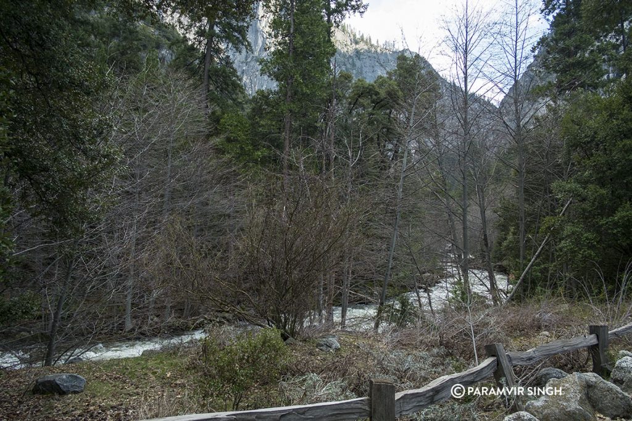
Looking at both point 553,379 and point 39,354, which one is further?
point 39,354

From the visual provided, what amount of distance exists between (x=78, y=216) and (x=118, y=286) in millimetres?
4657

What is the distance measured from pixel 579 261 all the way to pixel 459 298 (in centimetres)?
398

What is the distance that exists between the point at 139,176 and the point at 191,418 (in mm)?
12401

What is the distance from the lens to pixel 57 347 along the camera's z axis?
964 cm

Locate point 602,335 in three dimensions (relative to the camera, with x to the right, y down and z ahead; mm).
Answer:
(3923, 1714, 5562)

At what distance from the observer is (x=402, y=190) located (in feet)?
42.0

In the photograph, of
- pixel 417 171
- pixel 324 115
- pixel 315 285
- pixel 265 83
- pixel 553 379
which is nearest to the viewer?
pixel 553 379

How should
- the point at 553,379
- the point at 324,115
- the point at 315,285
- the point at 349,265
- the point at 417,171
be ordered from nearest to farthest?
the point at 553,379 → the point at 315,285 → the point at 349,265 → the point at 417,171 → the point at 324,115

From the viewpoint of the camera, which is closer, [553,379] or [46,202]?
[553,379]

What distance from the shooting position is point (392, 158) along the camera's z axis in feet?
61.4

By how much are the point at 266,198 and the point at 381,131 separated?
41.7 ft

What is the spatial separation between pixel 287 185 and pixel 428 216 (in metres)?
6.64

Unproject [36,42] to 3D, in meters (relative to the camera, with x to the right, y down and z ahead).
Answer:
(-3.48, -2.09, 5.04)

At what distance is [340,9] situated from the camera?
64.8 ft

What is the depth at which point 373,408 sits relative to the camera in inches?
118

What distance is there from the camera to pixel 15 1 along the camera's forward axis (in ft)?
15.4

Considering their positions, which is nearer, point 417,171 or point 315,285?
point 315,285

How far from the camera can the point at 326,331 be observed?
9.04 meters

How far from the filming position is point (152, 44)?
23469mm

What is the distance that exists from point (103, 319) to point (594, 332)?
383 inches

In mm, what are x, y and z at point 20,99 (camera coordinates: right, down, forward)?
(-3491, -1314, 4785)

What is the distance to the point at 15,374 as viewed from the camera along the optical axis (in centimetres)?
702
